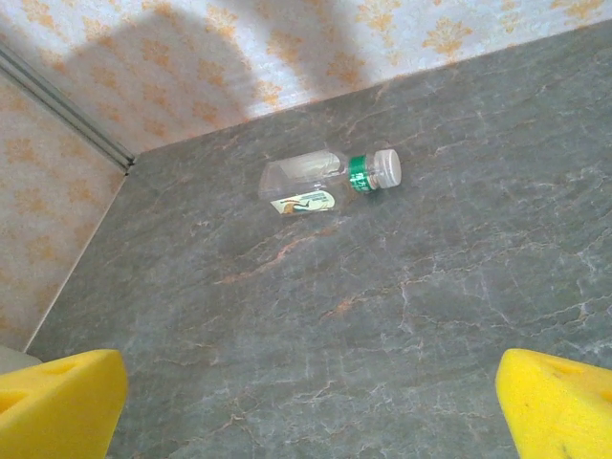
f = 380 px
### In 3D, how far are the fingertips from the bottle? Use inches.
13.2

